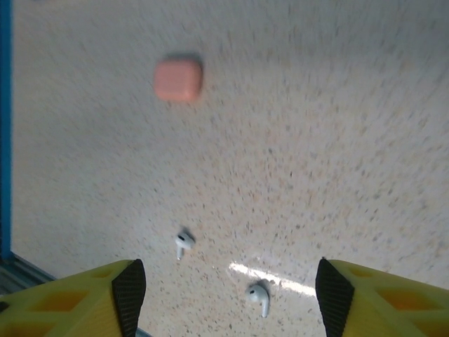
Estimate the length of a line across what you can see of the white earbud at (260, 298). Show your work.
Real span ≈ 2.8 cm
Edges: (250, 286), (268, 308)
Span in the image = √((268 − 250)² + (308 − 286)²) = 28 px
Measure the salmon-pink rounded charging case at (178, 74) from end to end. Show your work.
Real span ≈ 4.2 cm
Edges: (178, 60), (178, 101)
Span in the image = 101 − 60 = 41 px
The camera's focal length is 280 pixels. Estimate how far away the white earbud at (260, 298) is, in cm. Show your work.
Distance from the camera = focal length × real span / span in the image = 280 × 2.8 / 28 = 28.0 cm
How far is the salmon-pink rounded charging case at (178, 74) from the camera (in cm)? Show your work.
Distance from the camera = focal length × real span / span in the image = 280 × 4.2 / 41 = 28.7 cm
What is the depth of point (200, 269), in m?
0.309
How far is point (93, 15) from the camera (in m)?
0.380
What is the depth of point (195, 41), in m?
0.297
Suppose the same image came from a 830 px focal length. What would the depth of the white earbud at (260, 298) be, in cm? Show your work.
Distance from the camera = focal length × real span / span in the image = 830 × 2.8 / 28 = 83.0 cm
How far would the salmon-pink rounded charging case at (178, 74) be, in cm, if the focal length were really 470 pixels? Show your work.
Distance from the camera = focal length × real span / span in the image = 470 × 4.2 / 41 = 48.1 cm
